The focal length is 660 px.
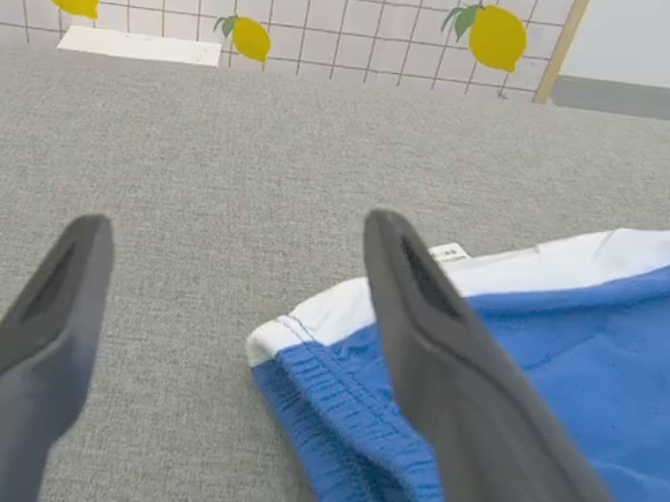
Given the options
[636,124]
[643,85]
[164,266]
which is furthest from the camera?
[643,85]

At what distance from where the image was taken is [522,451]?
7.4 cm

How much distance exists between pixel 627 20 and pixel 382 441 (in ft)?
3.601

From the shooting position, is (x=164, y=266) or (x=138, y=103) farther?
(x=138, y=103)

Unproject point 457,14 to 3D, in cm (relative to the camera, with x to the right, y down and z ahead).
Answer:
(16.0, -31.4, 88.7)

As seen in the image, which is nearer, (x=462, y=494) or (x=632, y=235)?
(x=462, y=494)

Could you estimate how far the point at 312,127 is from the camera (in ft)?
1.183

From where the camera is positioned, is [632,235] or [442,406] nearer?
[442,406]

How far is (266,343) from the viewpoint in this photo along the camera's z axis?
212 mm

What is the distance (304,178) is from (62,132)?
123 mm

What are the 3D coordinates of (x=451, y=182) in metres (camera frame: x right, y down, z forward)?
(0.056, -0.035, 0.338)

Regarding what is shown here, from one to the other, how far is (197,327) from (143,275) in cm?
3.2

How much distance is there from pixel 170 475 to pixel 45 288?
126 mm

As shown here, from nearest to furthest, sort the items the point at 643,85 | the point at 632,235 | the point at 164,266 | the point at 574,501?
the point at 574,501 < the point at 164,266 < the point at 632,235 < the point at 643,85

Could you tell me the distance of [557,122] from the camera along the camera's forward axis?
0.429m

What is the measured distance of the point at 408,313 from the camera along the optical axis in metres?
0.090

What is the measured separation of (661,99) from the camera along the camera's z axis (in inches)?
47.43

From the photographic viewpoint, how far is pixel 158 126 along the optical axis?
0.330 meters

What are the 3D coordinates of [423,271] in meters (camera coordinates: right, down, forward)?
(0.012, 0.003, 0.096)

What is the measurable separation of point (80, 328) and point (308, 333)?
136mm

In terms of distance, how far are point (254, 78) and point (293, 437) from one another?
26.7 centimetres

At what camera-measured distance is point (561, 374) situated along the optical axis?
225mm

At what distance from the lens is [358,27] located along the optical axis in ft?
2.905
